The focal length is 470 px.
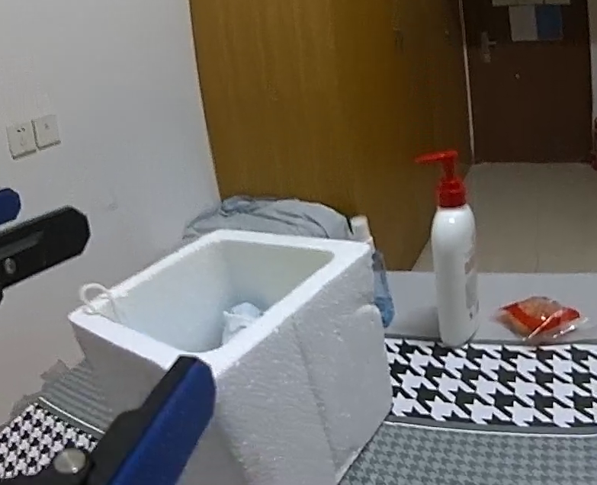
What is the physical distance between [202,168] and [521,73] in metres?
2.86

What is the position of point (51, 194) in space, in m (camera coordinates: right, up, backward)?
(-0.727, 0.126, -1.216)

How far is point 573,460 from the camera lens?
28.7cm

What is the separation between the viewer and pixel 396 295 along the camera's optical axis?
23.27 inches

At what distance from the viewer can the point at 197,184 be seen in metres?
1.78

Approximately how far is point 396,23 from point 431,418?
197.5 centimetres

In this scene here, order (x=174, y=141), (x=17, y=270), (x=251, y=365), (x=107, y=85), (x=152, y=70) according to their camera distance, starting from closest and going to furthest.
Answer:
1. (x=17, y=270)
2. (x=251, y=365)
3. (x=107, y=85)
4. (x=152, y=70)
5. (x=174, y=141)

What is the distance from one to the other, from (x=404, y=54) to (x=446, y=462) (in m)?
2.10

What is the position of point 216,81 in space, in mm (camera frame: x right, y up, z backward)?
(-331, 602, -1697)

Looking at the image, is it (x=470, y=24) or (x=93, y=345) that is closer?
(x=93, y=345)

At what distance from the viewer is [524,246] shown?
2.25 m

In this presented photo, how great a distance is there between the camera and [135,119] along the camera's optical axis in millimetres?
1475

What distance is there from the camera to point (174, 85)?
5.310 ft

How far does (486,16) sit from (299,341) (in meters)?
3.84

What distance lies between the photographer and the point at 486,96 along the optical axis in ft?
11.61

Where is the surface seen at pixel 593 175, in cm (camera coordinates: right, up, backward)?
(223.9, 52.0, -304.0)

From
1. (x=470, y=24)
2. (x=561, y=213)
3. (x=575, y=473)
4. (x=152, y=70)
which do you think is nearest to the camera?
(x=575, y=473)

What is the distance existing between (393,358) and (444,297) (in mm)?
85

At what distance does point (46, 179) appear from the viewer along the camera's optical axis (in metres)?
1.20

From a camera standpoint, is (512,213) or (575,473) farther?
(512,213)

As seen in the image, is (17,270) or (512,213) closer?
(17,270)

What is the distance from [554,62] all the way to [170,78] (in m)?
3.06

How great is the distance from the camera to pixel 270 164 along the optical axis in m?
1.73
